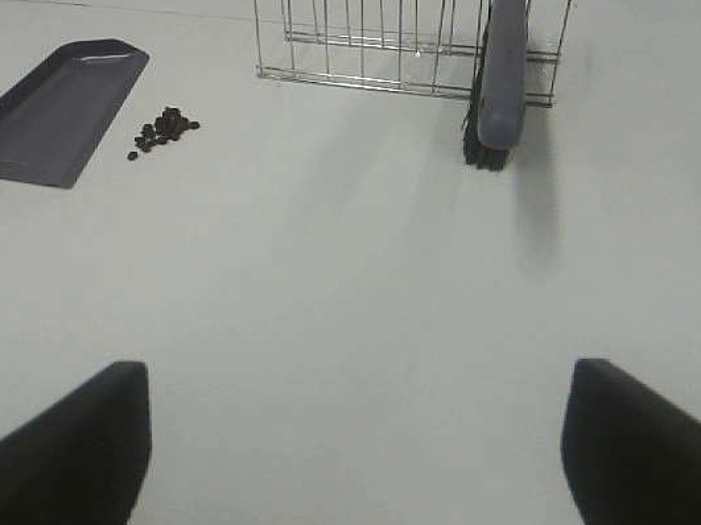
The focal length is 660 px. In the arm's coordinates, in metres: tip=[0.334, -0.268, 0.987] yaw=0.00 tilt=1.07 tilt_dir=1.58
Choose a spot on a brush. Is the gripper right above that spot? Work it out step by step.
Brush: at (504, 52)
Going straight down, the gripper lands: below the image
Gap right in the image ≈ 0.110 m
Gap up in the image ≈ 0.349 m
Image right, in the arm's axes = (cos(yaw), sin(yaw)) = (cos(0.00), sin(0.00)) = (1.000, 0.000)
Image up, in the arm's axes = (-sin(yaw), cos(yaw)) = (0.000, 1.000)
Move = gap right · image right + gap up · image up = 0.110 · (1.000, 0.000) + 0.349 · (0.000, 1.000) = (0.110, 0.349) m
Goal = tip + move = (0.334, -0.268) + (0.110, 0.349) = (0.444, 0.081) m
Distance to move = √(0.110² + 0.349²) = 0.366 m
Lined up (within 0.02 m)? 0.366 ≥ 0.02, so no
